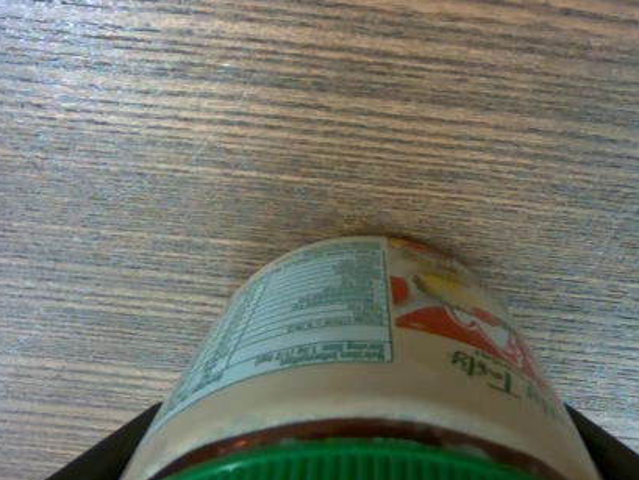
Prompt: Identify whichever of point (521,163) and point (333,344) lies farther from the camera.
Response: point (521,163)

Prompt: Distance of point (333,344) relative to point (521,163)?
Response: 0.057 metres

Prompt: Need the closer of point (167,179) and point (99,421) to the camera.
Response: point (167,179)

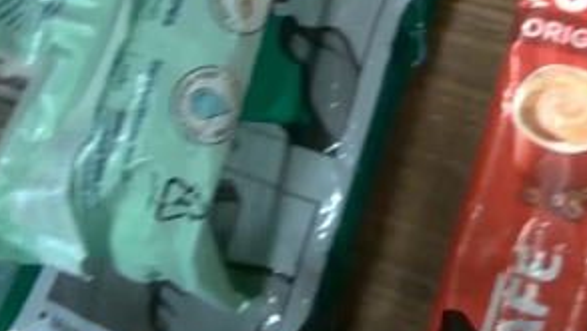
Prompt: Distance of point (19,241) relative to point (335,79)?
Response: 0.065 metres

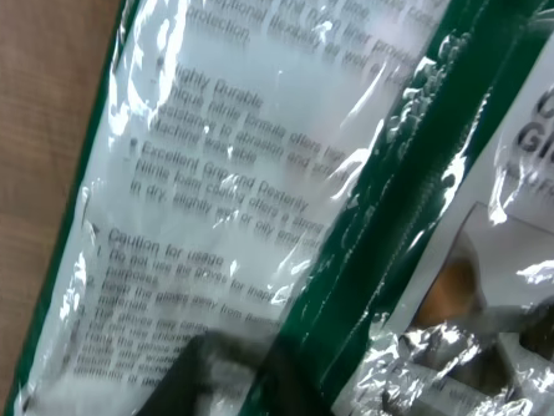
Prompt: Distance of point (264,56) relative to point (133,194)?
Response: 0.035 metres

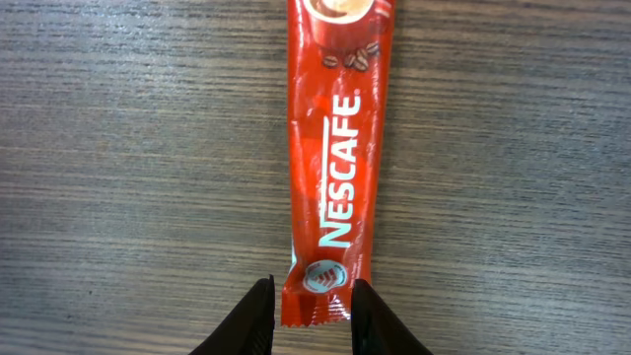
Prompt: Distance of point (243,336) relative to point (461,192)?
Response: 0.082 metres

